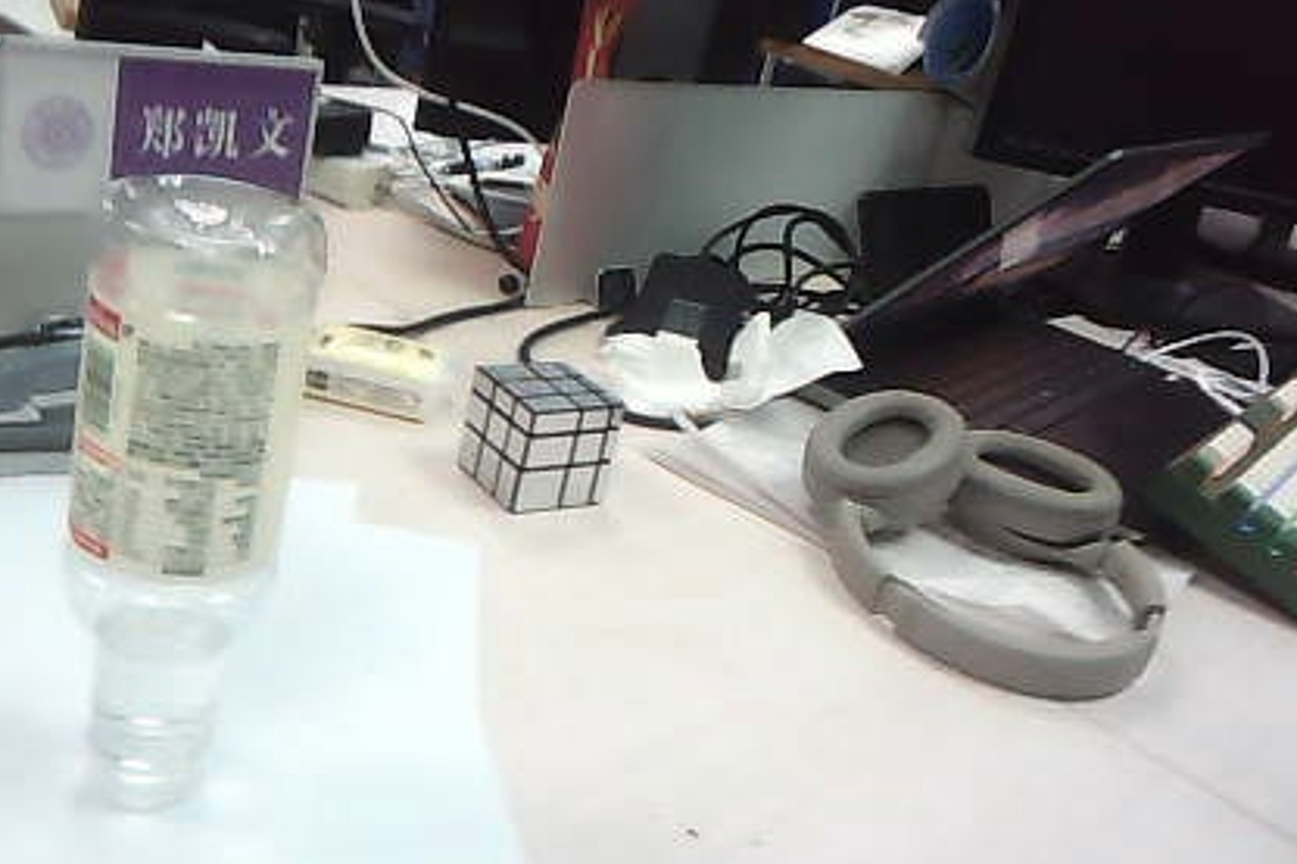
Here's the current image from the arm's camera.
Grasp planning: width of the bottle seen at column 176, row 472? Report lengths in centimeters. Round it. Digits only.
6
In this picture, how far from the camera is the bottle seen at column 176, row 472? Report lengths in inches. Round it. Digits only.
16
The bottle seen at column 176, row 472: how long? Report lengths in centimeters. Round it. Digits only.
20
